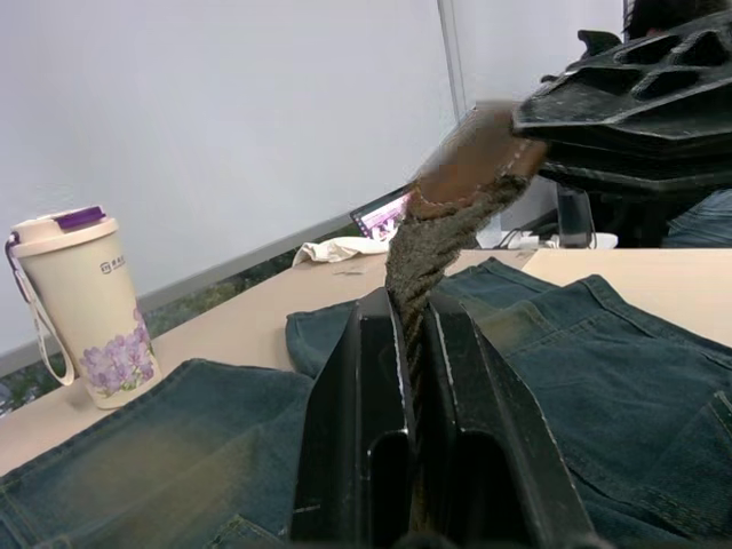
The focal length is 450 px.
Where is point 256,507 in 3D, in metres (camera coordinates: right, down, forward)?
(-0.062, 0.134, 0.257)

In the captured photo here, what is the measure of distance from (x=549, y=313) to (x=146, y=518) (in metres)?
0.342

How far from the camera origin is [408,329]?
79 mm

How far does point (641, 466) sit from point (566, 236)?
0.781 metres

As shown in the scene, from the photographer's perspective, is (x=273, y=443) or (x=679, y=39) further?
(x=273, y=443)

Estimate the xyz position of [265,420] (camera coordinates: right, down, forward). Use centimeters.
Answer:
(-7.3, 10.7, 33.1)

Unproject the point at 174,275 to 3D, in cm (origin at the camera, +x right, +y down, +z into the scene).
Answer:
(-29.9, 0.2, 70.4)

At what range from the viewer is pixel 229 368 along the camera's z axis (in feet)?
1.330

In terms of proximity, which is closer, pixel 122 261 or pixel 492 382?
pixel 492 382

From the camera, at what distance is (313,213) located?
3.024ft

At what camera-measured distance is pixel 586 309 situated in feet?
1.298

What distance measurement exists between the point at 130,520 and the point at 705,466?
317mm

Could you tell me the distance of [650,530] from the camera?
19.6 centimetres

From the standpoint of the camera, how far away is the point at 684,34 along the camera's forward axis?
0.310 feet

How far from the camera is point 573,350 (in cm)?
34.5

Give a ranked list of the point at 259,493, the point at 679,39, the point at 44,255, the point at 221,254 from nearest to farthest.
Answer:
the point at 679,39
the point at 259,493
the point at 44,255
the point at 221,254

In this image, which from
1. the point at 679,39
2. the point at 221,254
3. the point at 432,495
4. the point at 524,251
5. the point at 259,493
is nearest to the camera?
the point at 432,495

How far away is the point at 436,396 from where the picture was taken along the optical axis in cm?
6.5

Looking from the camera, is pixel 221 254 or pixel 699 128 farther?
pixel 221 254

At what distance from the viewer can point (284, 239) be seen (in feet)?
2.847

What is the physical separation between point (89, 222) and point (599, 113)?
40.8 cm

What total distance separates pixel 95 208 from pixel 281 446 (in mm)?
262

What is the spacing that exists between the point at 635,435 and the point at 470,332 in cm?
23.7
